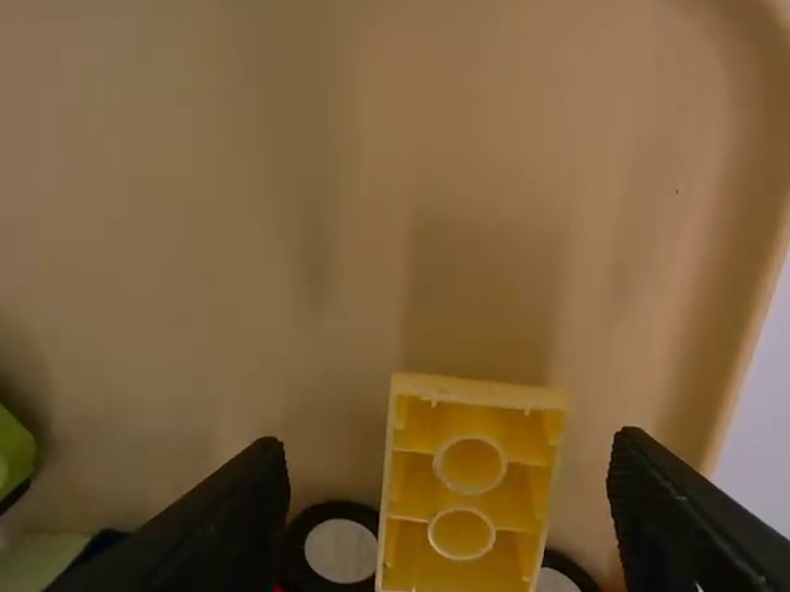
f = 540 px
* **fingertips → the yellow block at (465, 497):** 1.2 centimetres
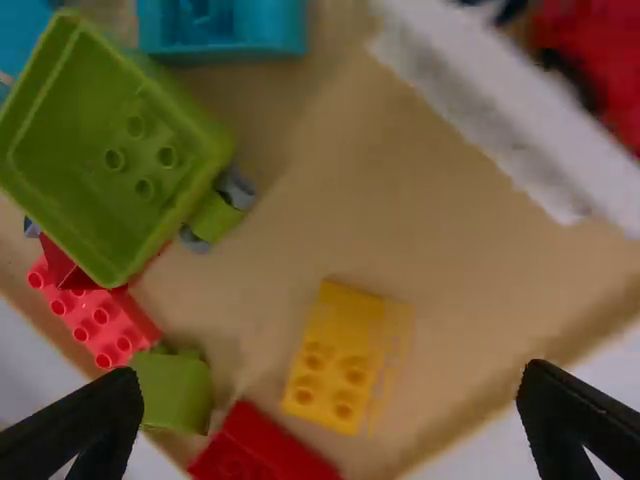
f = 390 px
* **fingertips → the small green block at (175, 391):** 10.9 centimetres
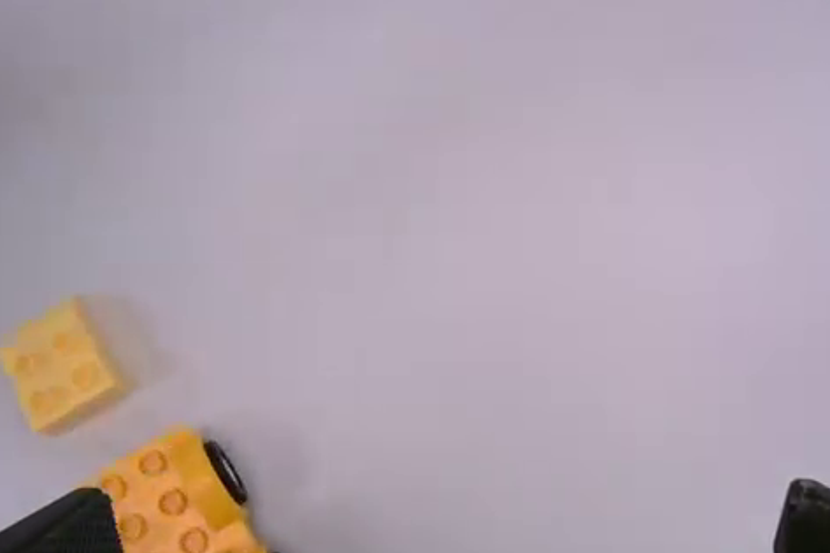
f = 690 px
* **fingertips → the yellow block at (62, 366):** 21.8 centimetres
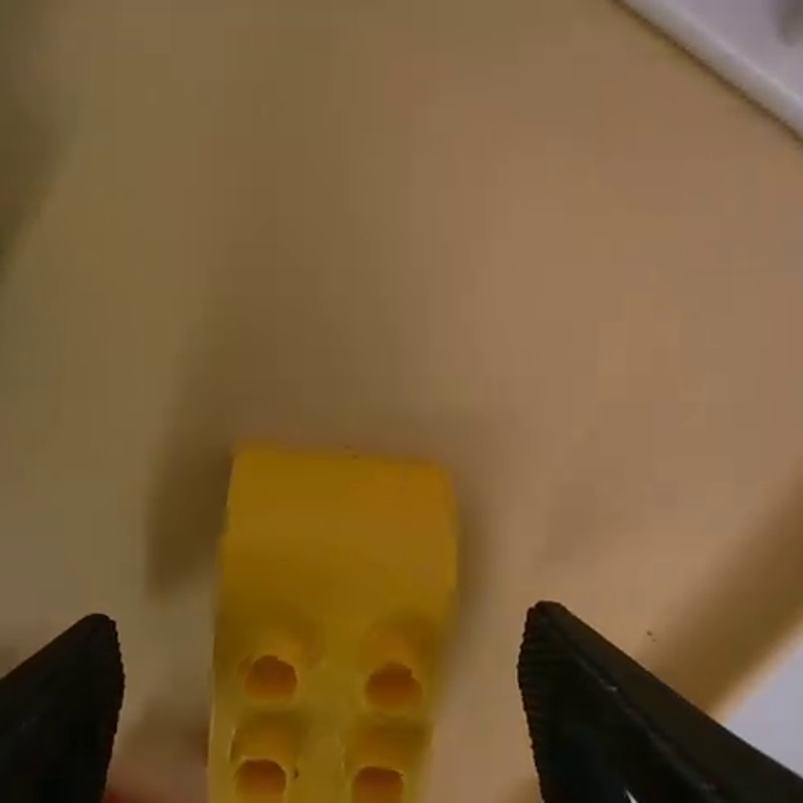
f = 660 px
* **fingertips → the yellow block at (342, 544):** 1.9 centimetres
